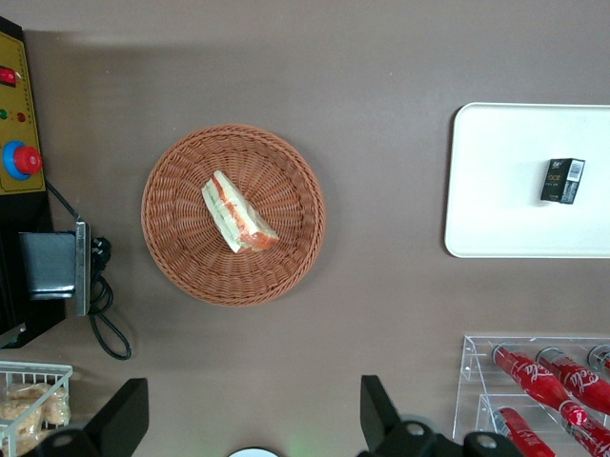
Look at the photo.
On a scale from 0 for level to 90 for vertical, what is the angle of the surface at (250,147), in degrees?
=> 54
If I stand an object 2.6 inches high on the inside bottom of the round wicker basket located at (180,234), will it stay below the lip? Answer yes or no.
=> No.
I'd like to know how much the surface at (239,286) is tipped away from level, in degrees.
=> 42
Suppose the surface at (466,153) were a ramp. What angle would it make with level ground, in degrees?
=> 0
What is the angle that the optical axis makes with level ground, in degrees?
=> 82
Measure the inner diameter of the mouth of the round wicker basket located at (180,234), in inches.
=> 10.8
